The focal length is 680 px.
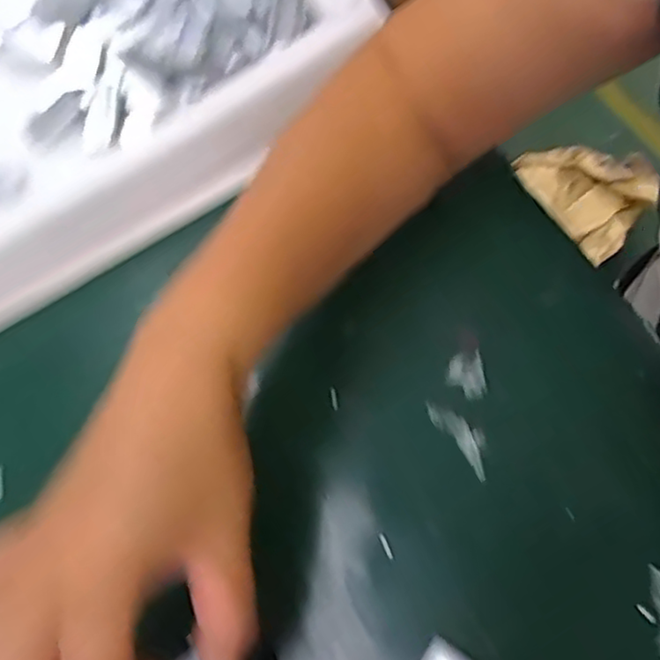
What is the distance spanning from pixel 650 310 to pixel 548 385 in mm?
90

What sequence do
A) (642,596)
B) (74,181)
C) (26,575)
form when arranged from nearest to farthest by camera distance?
(26,575)
(642,596)
(74,181)

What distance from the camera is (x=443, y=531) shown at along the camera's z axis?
310 mm

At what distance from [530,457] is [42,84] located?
0.38 meters

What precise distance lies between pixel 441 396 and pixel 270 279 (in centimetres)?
10.9

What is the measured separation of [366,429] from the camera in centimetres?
33.6

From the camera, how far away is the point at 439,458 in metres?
0.33

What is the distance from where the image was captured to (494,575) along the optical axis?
29.7cm

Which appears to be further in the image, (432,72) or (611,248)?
(611,248)

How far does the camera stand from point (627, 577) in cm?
28.8

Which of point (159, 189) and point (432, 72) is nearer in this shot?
point (432, 72)

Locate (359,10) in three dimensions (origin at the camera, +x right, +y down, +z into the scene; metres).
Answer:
(0.018, -0.193, 0.404)

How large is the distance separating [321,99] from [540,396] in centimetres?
18.3

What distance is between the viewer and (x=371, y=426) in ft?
1.10

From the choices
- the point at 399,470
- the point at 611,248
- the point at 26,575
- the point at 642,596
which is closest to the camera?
the point at 26,575

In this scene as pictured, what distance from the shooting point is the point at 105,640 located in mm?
228

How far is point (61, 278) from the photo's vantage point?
0.41 metres

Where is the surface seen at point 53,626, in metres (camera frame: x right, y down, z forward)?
(-0.089, 0.097, 0.233)

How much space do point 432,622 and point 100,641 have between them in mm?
135

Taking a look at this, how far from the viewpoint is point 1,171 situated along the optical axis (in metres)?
0.42

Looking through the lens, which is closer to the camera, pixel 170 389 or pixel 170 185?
pixel 170 389

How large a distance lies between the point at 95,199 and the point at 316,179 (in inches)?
5.80

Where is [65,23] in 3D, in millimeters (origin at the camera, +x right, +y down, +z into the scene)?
(-178, -208, 470)
